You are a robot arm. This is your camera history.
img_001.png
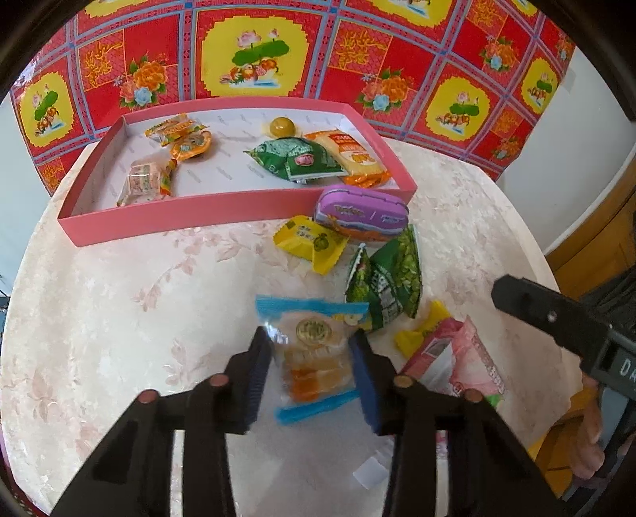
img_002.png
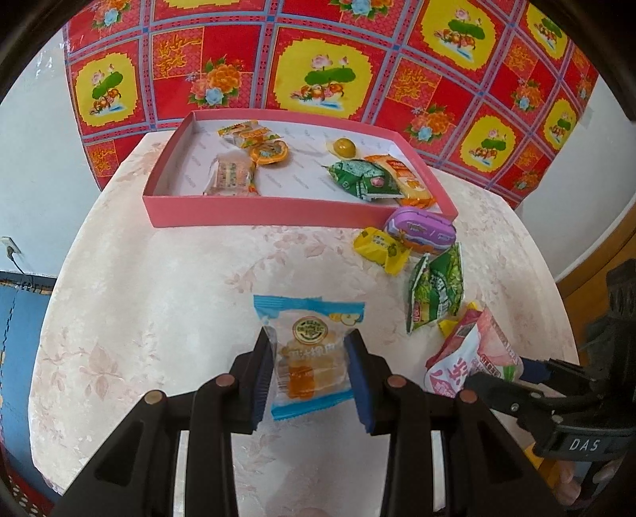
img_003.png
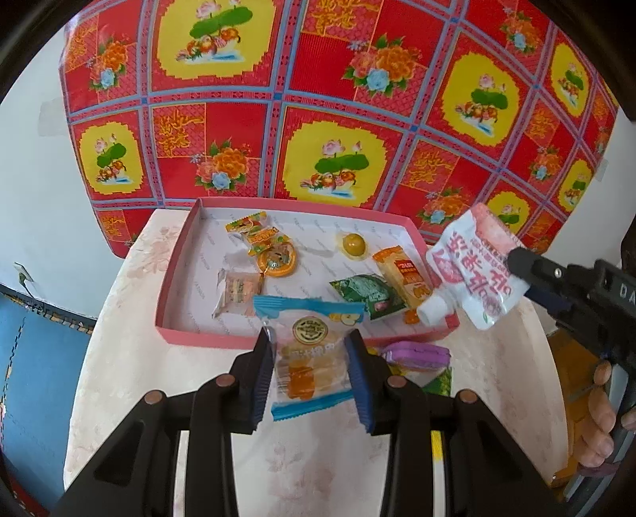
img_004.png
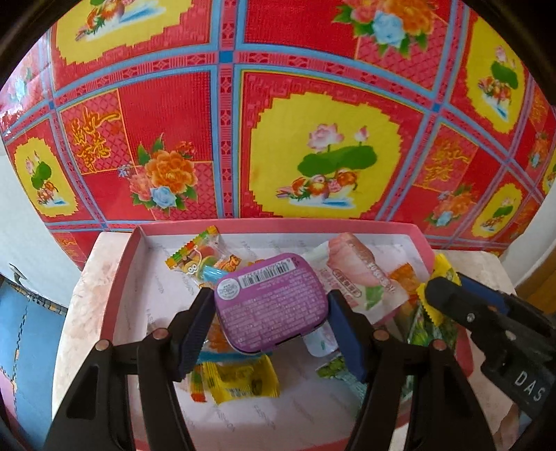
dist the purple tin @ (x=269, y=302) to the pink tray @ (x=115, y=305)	0.112 meters
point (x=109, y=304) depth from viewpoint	0.112 meters
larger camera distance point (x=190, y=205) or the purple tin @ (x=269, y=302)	point (x=190, y=205)
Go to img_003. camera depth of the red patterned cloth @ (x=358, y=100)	0.194 meters
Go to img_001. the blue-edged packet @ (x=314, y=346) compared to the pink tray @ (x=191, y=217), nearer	the blue-edged packet
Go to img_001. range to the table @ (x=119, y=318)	0.111 meters
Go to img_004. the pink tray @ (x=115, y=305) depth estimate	0.117 meters
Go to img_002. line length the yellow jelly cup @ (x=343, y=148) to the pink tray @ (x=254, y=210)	0.157 meters
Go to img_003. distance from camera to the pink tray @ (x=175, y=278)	0.204 meters
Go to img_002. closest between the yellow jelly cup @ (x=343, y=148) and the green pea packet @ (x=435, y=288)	the green pea packet
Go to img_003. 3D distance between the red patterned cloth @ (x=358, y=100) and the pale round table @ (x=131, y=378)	0.326 meters
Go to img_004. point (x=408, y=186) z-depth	0.155 meters
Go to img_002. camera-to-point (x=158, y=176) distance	0.164 meters
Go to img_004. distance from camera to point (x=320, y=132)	0.125 meters
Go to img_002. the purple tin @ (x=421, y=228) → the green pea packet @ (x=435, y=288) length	0.046 meters
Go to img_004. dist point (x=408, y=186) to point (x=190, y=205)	0.190 meters
